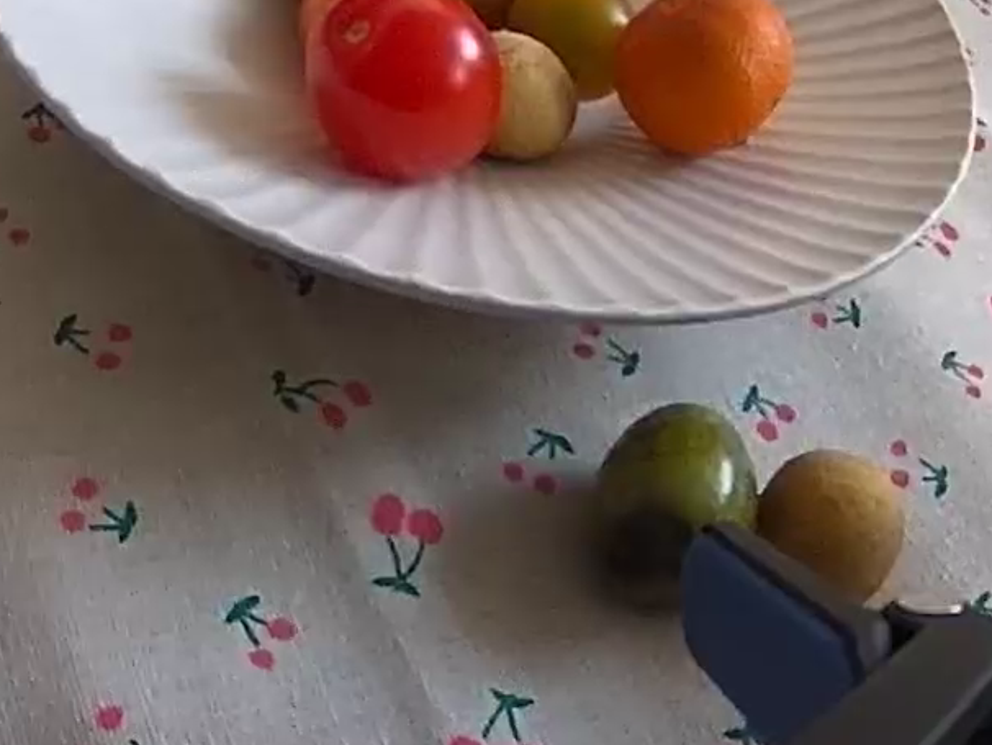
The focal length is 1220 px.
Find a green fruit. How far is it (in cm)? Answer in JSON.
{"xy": [671, 483], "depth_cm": 18.2}
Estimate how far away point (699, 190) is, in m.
0.23
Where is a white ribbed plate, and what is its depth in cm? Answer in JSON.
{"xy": [95, 0], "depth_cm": 23.4}
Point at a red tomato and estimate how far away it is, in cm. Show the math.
Position in the image: (401, 77)
Endpoints: (307, 88), (496, 47)
Size in the image = sqrt((496 - 307)^2 + (88 - 47)^2) = 193 px
Actual size ≈ 3.5 cm
Distance from the camera = focal length * actual size / size in the image = 1220 * 3.5 / 193 = 22.1 cm
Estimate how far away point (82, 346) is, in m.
0.21
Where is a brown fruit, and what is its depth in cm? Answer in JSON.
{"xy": [832, 524], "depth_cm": 18.1}
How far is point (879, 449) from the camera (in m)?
0.22
